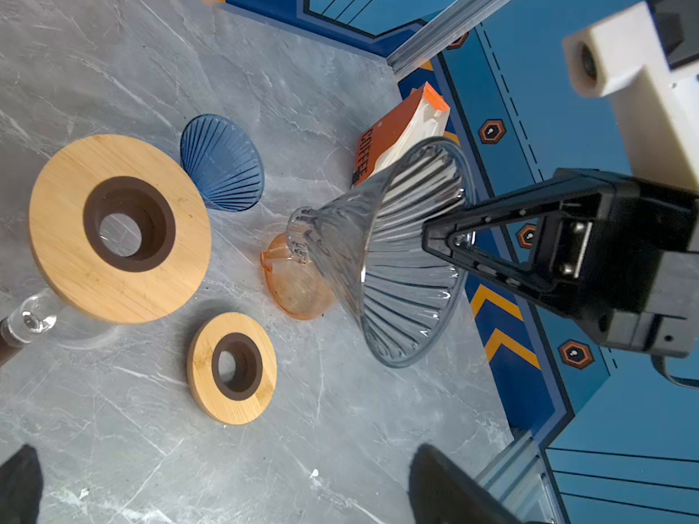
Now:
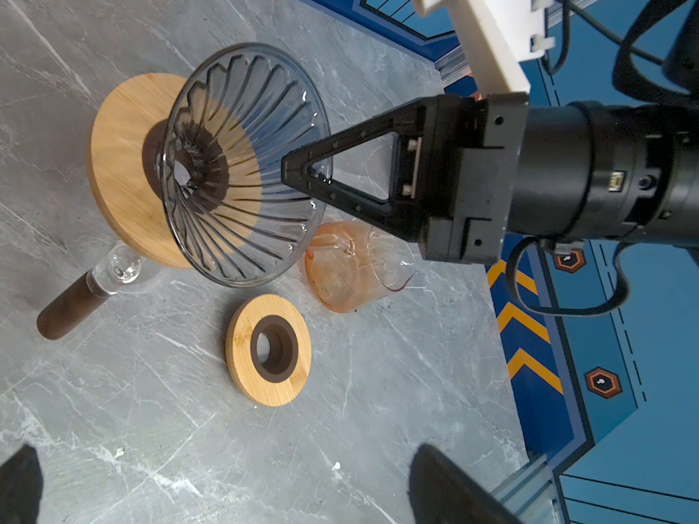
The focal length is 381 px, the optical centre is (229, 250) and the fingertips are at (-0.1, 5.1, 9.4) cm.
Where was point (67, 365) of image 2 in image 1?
[22, 412]
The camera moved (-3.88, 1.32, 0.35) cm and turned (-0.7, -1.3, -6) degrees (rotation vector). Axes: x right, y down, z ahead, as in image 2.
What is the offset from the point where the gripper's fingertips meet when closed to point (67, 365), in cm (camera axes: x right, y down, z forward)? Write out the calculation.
In image 1: (22, 412)
Lens distortion: small
Without the rotation = (22, 412) rotated by (0.7, 1.3, 6) degrees = (19, 383)
Parallax in x = 19 - 67 = -48 px
Pixels from centre = 19 - 229 = -210 px
Depth = (focal length * move right - pixels from centre * move ahead) / parallax = (381 * (-3.88) - (-210) * 0.35) / (-48) = (-1478.28 - (-73.5)) / (-48) = -1404.78 / (-48) = 29.3 cm
Right of the camera ~ -12.4 cm
Down from the camera ~ 8.3 cm
From the fingertips = (right, down, depth) - fingertips = (-12.4, 8.3, 29.3) - (-0.1, 5.1, 9.4) = (-12.3, 3.2, 19.9) cm
If I closed now, would that point be between the fingertips? no
